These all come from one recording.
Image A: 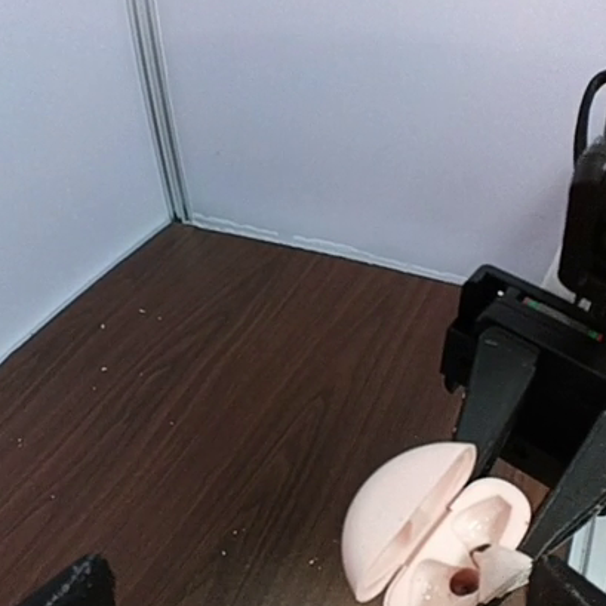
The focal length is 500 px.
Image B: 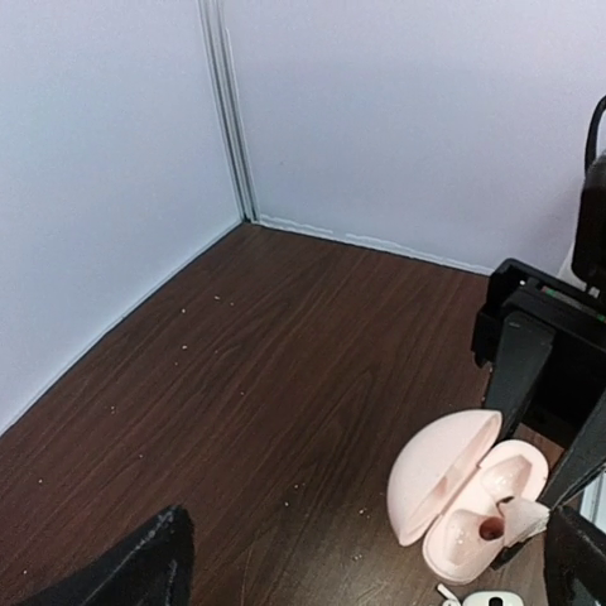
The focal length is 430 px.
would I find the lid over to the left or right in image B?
Right.
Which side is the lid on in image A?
Right.
